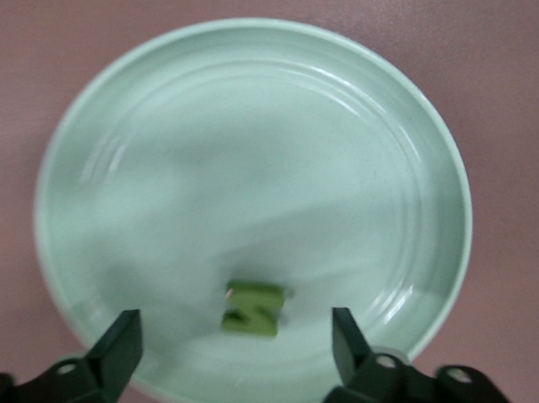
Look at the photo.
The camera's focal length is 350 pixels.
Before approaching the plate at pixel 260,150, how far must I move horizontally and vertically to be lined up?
right: 11 millimetres / up: 79 millimetres
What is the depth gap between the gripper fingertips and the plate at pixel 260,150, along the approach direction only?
11 millimetres
